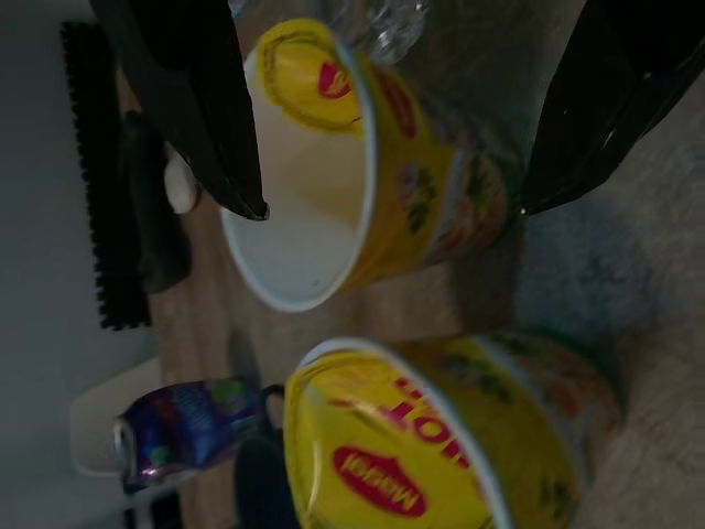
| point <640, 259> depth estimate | 0.157m |
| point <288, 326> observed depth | 0.369m |
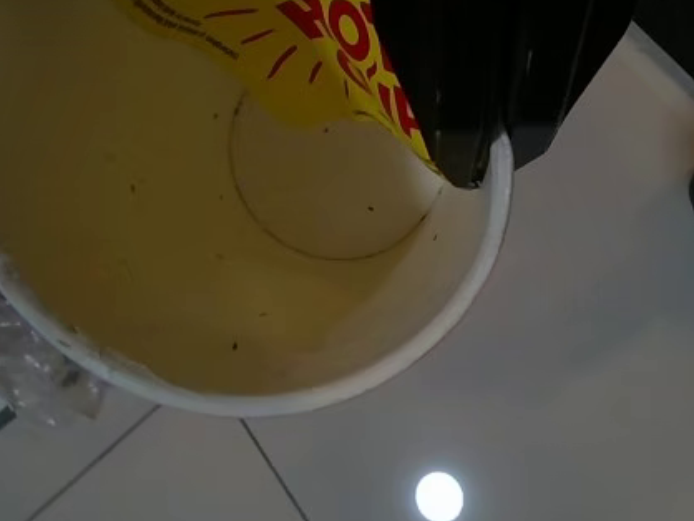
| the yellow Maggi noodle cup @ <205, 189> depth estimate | 0.166m |
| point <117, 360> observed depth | 0.099m |
